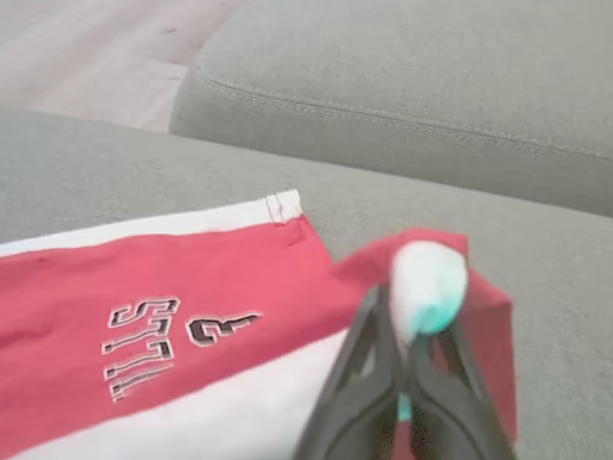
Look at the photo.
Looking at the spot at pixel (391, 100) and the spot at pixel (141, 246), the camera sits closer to the spot at pixel (141, 246).
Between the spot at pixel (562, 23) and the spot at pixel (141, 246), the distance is 0.472 meters.
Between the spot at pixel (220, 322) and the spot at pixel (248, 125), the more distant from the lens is the spot at pixel (248, 125).
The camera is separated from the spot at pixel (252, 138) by 0.513 meters.
